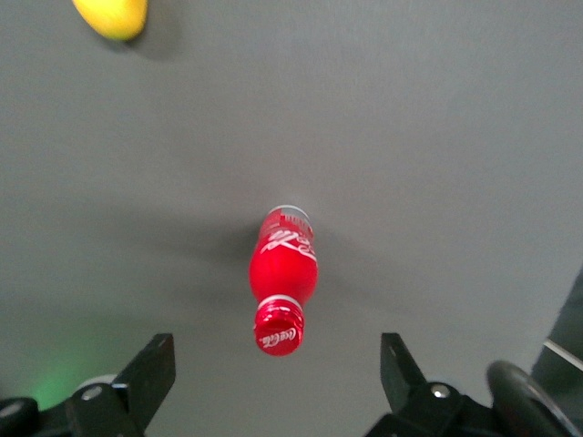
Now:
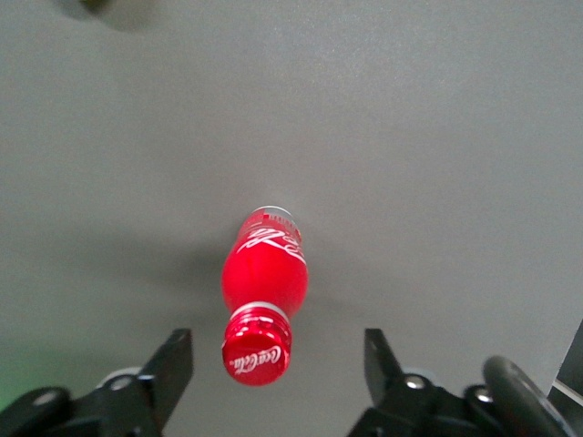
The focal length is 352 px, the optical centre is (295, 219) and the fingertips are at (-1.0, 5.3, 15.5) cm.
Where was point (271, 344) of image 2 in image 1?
[289, 327]
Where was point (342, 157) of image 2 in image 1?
[348, 161]
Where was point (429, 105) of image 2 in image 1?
[426, 113]
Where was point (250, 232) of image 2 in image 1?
[270, 234]
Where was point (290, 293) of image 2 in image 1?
[303, 287]
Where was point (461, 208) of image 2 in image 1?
[458, 204]
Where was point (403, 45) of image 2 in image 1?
[400, 61]
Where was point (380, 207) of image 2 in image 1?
[383, 204]
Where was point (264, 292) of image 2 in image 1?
[283, 287]
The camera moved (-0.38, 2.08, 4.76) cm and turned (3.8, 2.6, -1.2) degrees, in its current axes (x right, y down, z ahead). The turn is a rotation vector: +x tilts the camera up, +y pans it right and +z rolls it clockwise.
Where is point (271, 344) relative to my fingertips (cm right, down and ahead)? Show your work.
Same point in image 1: (289, 327)
Lens distortion: small
Without the rotation = (289, 327) rotated by (-3.8, -2.6, 1.2) degrees = (270, 353)
Disparity in y = 353 - 344 = 9 px, too small to triangulate
Depth by eye ≈ 12.3 cm
Right of the camera = (x - centre x) · depth / focal length = (271 - 295) · 12.3 / 352 = -0.8 cm
Down from the camera = (y - centre y) · depth / focal length = (344 - 219) · 12.3 / 352 = 4.4 cm
Offset = (right, down, depth) - fingertips = (-0.8, 4.4, 12.3) - (-1.0, 5.3, 15.5) = (0.2, -0.9, -3.2) cm
Would closing now pinch that exact spot? maybe
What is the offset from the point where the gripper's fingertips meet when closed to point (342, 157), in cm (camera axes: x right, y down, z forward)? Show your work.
Same point in image 1: (348, 161)
Lens distortion: small
Without the rotation = (348, 161) rotated by (-3.8, -2.6, 1.2) degrees = (332, 186)
Disparity in y = 186 - 157 = 29 px
Pixels from centre = 186 - 219 = -33 px
Depth = (focal length · move down - pixels from centre · move ahead) / disparity = (352 · 2.08 - (-33) · 4.76) / 29 = (732.16 - (-157.08)) / 29 = 889.24 / 29 = 30.7 cm
Right of the camera = (x - centre x) · depth / focal length = (342 - 295) · 30.7 / 352 = 4.1 cm
Down from the camera = (y - centre y) · depth / focal length = (157 - 219) · 30.7 / 352 = -5.4 cm
Offset = (right, down, depth) - fingertips = (4.1, -5.4, 30.7) - (-1.0, 5.3, 15.5) = (5.1, -10.7, 15.2) cm
Would closing now pinch that exact spot? no
